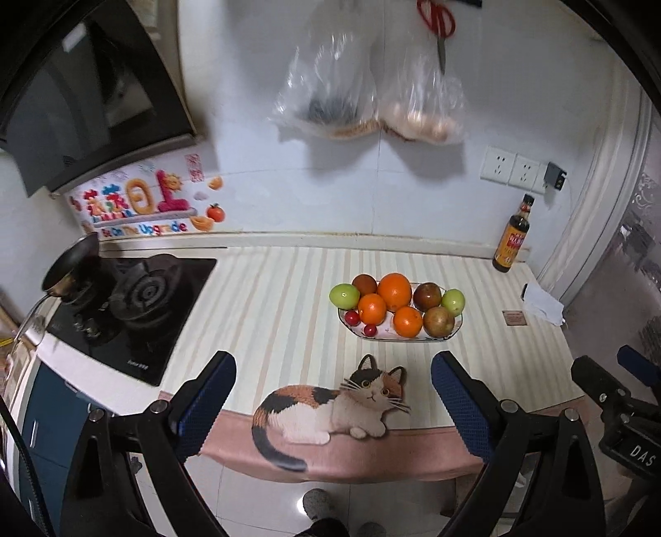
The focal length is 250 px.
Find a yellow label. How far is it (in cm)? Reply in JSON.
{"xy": [508, 248], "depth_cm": 59.7}
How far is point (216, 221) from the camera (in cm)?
69.1
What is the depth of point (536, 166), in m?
0.460
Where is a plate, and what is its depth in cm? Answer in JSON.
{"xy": [386, 332], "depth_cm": 51.4}
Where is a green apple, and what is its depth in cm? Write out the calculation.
Location: (345, 297)
Edges: (329, 296), (360, 296)
Size in the image = 360 - 329 = 31 px
Real size ~ 6.2 cm
Depth = focal length * real size / size in the image = 250 * 6.2 / 31 = 50.0 cm
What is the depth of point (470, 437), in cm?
7.0
